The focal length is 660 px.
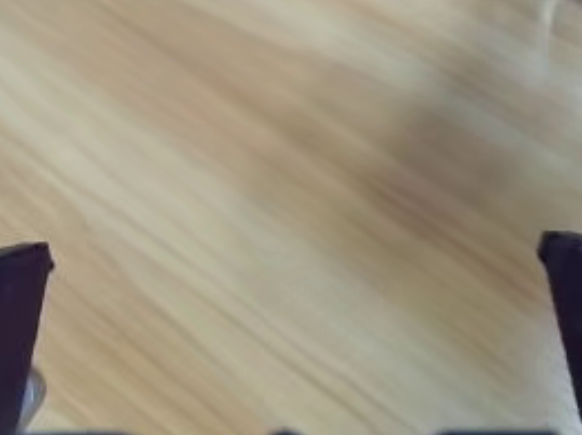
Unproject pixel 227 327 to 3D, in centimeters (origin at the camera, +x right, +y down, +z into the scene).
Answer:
(-3.0, 5.2, 30.7)

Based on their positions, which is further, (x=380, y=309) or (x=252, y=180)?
(x=252, y=180)

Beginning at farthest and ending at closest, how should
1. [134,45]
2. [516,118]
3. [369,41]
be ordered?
1. [134,45]
2. [369,41]
3. [516,118]

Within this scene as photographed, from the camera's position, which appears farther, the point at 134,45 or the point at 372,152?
the point at 134,45

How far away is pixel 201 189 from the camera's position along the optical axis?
0.319 meters

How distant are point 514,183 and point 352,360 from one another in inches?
3.99

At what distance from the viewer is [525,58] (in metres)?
0.278

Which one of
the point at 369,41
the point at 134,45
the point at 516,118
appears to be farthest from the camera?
the point at 134,45

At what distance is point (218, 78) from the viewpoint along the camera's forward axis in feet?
1.054

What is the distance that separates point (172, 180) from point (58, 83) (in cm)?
8.6

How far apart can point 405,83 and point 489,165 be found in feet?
0.168

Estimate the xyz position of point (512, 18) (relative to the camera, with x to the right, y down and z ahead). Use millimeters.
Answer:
(91, -81, 281)

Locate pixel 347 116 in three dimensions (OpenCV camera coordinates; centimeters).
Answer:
(2.5, -4.5, 29.9)

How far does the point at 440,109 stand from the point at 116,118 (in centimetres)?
16.0

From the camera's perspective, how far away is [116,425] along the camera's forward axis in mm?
322

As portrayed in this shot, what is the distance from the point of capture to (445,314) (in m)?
0.277

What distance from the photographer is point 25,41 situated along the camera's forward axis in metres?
0.360

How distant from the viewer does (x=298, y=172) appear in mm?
304

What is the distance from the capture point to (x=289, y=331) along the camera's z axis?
0.297 m

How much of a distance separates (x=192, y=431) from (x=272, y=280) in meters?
0.083

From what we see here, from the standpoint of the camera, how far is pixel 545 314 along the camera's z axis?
0.867ft

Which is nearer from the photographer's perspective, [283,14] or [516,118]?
[516,118]
